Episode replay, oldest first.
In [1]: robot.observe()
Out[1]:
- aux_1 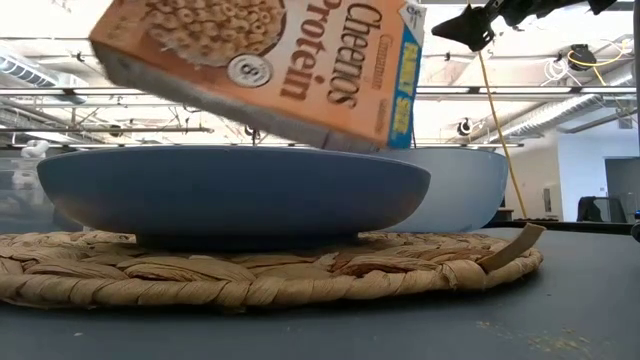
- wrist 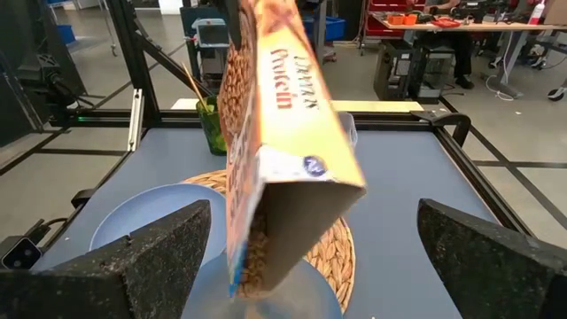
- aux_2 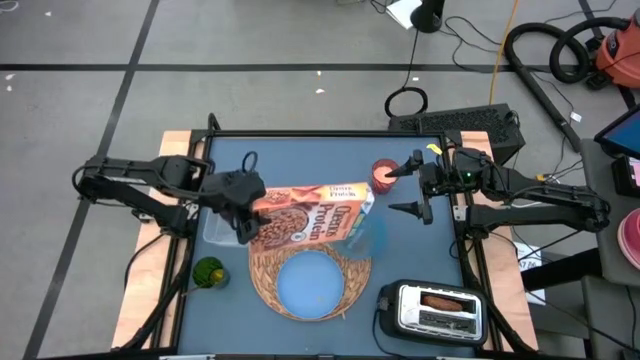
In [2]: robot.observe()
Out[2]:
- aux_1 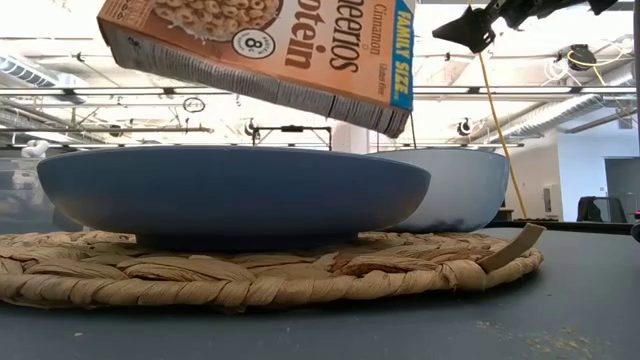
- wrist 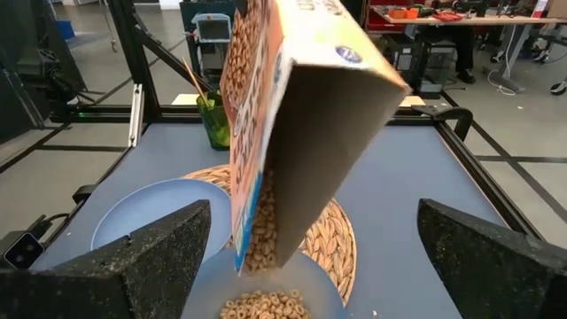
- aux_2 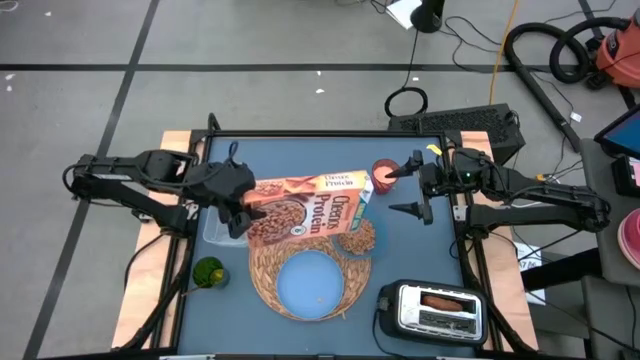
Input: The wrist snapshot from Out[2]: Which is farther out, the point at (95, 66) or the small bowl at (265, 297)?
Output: the point at (95, 66)
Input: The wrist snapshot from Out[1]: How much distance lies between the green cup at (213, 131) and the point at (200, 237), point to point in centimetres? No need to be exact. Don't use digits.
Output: fifty-three centimetres
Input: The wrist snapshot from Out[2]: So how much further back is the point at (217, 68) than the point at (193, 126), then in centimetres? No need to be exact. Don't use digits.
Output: one hundred ninety-nine centimetres
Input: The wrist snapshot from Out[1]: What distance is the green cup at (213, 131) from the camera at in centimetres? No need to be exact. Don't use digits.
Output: sixty centimetres
